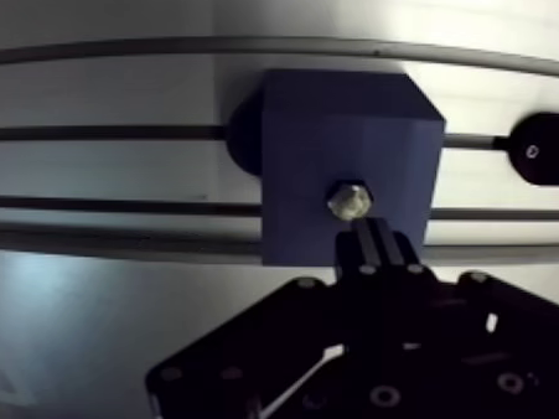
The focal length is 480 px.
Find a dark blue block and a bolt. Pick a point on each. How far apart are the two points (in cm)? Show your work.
Dark blue block: at (352, 123), depth: about 18.5 cm
Bolt: at (350, 200), depth: about 19.5 cm
Difference in the image plane: about 3.0 cm
Depth difference = 19.5 - 18.5 = 1.0 cm
Total distance = sqrt(difference in the image plane^2 + depth difference^2) = sqrt(3.0^2 + 1.0^2) = 3.2 cm
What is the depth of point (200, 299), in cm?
30.7
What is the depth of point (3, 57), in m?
0.241
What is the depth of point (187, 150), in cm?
26.6
